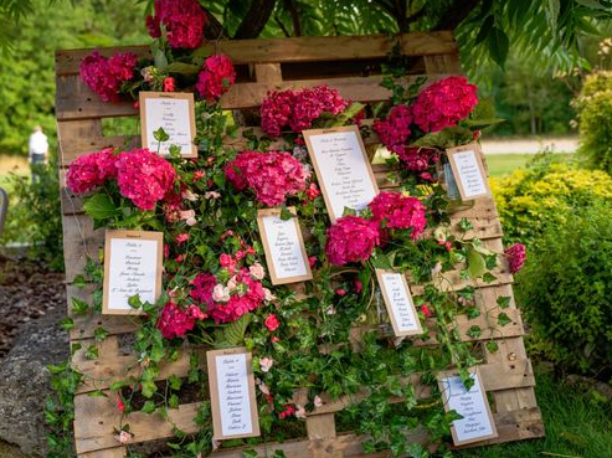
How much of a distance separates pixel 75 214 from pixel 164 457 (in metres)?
0.85

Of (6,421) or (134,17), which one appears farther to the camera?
(134,17)

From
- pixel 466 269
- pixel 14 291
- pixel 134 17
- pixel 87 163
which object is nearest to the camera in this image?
pixel 87 163

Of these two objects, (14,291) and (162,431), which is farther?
(14,291)

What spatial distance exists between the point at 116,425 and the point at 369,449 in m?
0.82

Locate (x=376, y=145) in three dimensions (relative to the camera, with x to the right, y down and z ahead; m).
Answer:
(0.27, -0.31, 2.72)

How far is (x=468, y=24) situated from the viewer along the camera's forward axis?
122 inches

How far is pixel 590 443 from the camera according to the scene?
7.93 feet

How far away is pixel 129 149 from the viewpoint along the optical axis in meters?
2.40

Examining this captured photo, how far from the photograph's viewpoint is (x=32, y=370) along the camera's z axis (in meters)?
2.74

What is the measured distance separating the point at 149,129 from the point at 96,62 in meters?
0.29

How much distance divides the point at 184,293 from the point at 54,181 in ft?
11.4

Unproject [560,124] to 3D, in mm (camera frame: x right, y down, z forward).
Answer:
(7077, -2894, 20121)

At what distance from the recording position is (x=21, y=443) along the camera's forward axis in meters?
2.54

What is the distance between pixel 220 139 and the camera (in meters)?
2.41

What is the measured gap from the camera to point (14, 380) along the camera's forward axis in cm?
268

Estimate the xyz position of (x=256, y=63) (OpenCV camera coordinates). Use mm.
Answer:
(-180, -597, 2587)

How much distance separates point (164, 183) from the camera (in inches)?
84.2

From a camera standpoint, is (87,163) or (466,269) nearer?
(87,163)

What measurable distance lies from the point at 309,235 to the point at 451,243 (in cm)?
50

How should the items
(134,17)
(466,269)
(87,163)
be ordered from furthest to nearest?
(134,17) > (466,269) > (87,163)

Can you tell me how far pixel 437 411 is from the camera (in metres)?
2.37

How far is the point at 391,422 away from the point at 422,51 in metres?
1.37
